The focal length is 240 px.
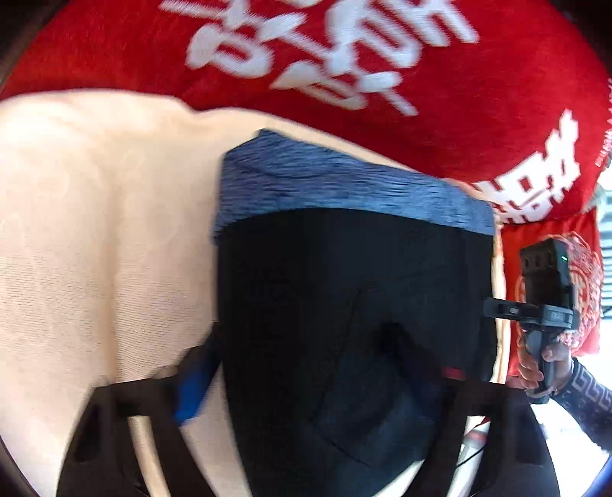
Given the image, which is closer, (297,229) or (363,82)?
(297,229)

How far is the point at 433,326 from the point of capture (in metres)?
0.119

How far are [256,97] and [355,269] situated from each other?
134 millimetres

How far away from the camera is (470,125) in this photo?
14.9 cm

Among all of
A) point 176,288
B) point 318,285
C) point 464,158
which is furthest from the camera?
point 464,158

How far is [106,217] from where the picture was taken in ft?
0.309

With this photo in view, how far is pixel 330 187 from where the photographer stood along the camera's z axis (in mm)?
89

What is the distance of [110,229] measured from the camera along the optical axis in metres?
0.096

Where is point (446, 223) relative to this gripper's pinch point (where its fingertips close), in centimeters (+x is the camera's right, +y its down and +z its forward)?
(8.9, -5.8, 0.2)

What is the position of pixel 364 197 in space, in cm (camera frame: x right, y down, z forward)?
(2.4, -2.7, 9.6)

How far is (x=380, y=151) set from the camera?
0.191m

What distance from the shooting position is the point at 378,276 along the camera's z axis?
0.100 metres

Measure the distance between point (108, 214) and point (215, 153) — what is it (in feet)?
0.250

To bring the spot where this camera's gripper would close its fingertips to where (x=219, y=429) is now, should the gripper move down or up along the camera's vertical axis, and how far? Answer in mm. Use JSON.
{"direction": "down", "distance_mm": 77}

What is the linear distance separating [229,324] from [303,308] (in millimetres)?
29

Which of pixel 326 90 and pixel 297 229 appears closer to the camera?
pixel 297 229

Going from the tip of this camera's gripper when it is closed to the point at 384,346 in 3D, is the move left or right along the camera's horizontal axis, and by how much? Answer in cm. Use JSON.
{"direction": "right", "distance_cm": 3.4}

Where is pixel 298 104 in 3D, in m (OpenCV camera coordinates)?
(-0.007, -0.111, 0.143)

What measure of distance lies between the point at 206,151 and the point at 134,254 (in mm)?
77

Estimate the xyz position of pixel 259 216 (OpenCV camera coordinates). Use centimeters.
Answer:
(-1.8, -1.6, 8.4)

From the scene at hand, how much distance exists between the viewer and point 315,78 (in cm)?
12.2

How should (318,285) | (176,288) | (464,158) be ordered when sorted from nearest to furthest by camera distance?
(318,285)
(176,288)
(464,158)

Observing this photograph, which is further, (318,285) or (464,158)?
(464,158)

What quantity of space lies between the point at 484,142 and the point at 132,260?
0.986 feet

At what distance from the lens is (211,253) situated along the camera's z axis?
0.128 metres

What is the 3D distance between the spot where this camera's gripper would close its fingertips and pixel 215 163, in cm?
11.2

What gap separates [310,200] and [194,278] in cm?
8.1
